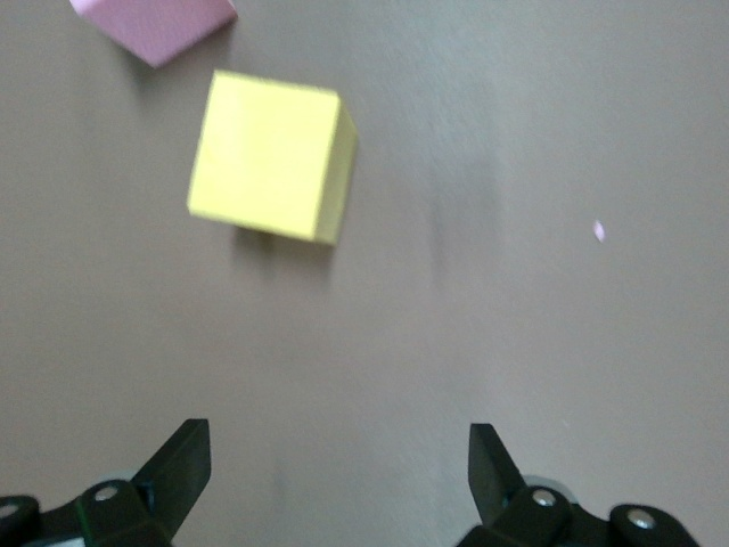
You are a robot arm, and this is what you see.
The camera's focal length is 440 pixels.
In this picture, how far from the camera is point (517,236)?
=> around 24.1 cm
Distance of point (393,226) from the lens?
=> around 24.8 cm
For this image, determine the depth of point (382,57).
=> around 24.4 cm
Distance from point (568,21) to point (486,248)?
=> around 12.8 cm
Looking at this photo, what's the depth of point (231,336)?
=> around 26.2 cm
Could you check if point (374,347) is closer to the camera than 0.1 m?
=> no
